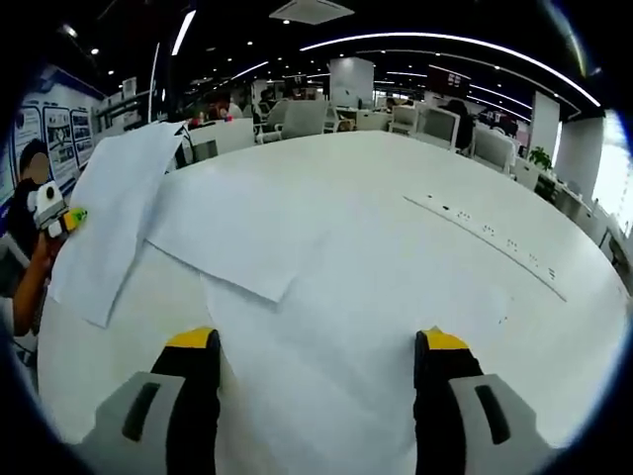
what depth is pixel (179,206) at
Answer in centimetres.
25.6
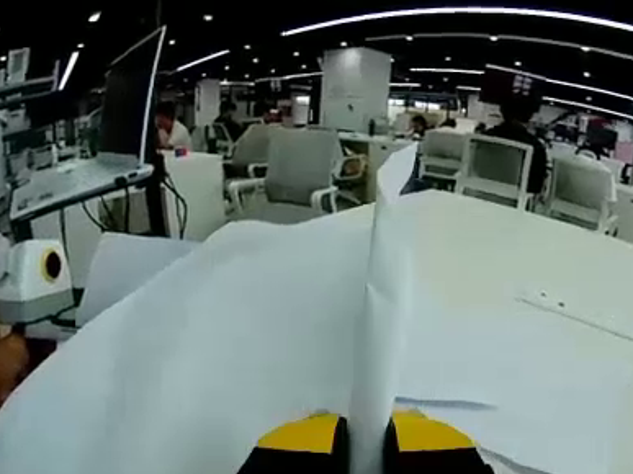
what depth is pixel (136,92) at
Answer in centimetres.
51.9
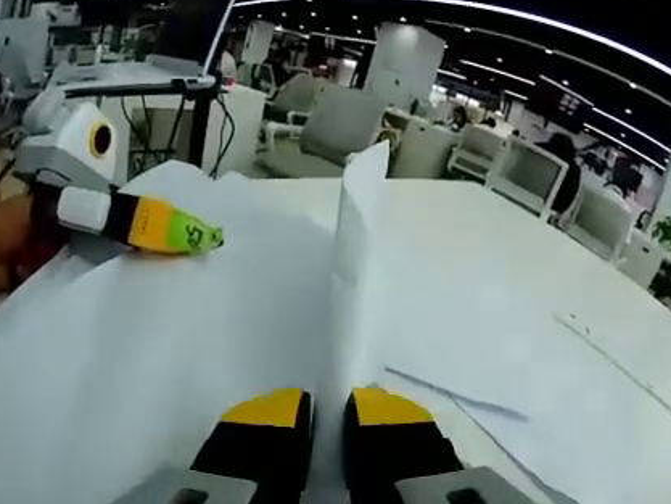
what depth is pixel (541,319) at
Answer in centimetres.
37.2
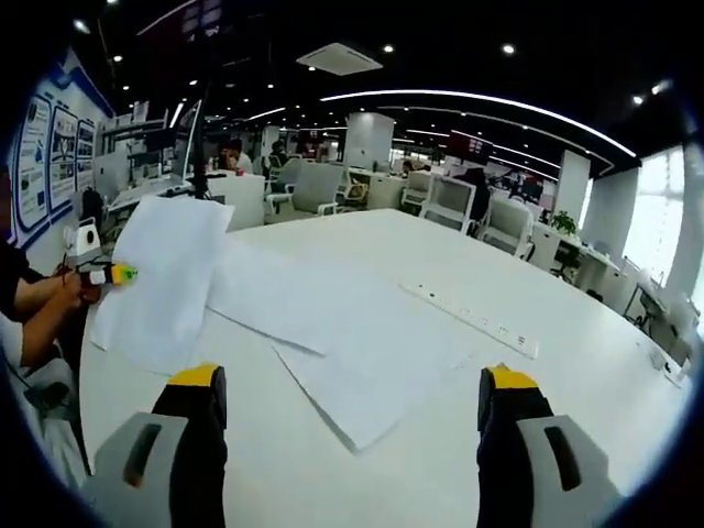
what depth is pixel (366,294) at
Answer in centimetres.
39.9
